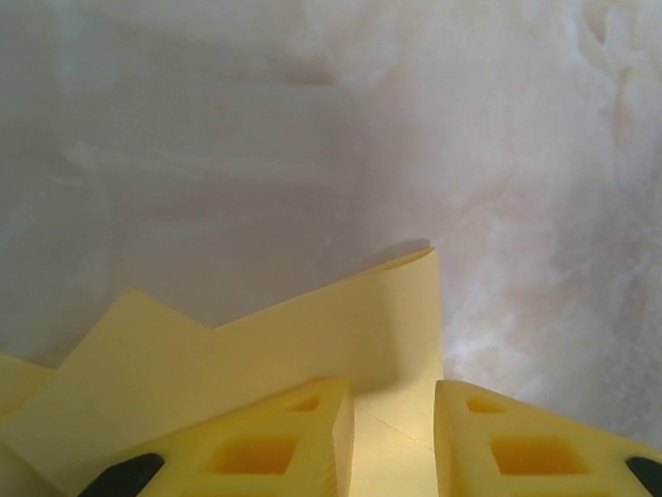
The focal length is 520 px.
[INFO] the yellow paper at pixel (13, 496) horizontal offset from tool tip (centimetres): left 4.5
